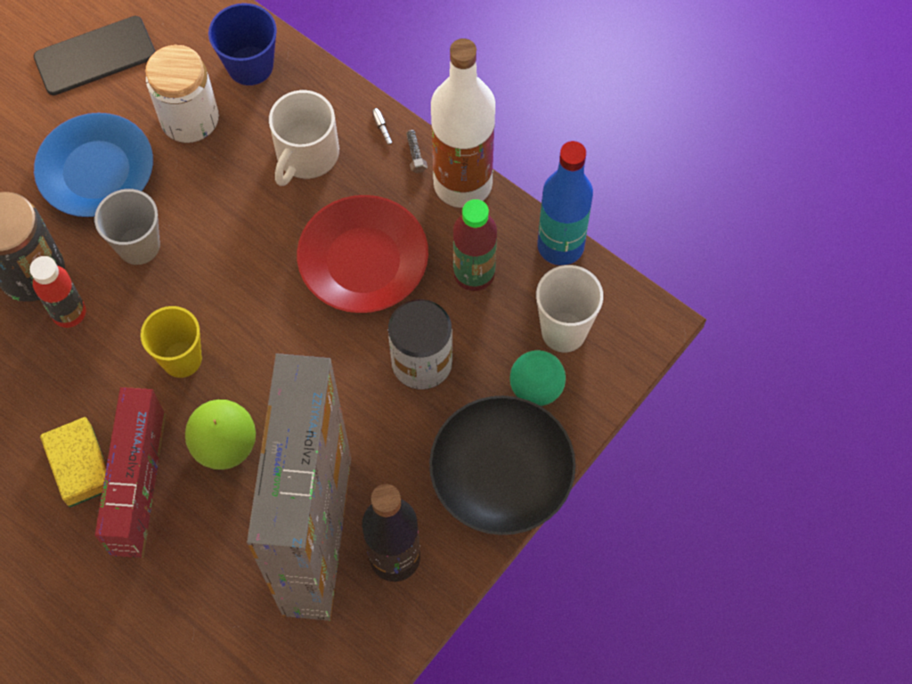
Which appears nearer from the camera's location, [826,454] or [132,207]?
[132,207]

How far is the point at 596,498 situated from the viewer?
2.622 meters

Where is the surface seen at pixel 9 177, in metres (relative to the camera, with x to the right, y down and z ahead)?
(-0.579, -0.213, 1.968)

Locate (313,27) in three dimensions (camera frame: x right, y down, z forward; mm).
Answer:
(-281, -622, 3002)

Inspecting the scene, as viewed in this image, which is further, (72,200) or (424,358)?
(72,200)

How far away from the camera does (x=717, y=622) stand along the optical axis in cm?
253.7

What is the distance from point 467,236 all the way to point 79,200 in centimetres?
52.3

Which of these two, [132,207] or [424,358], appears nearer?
[424,358]

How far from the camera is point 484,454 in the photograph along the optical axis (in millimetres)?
1815

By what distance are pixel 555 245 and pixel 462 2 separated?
128.7cm

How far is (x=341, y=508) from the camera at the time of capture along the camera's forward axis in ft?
5.758

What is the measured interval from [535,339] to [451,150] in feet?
0.841

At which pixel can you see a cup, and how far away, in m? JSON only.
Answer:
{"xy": [567, 305], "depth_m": 1.870}

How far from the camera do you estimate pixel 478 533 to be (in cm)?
178.1

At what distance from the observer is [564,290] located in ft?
6.040

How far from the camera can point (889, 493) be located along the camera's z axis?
2.624m

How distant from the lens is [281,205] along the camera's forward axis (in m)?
1.951

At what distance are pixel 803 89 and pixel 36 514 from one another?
1780 millimetres

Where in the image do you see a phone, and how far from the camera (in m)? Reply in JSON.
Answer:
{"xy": [93, 55], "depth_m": 2.031}
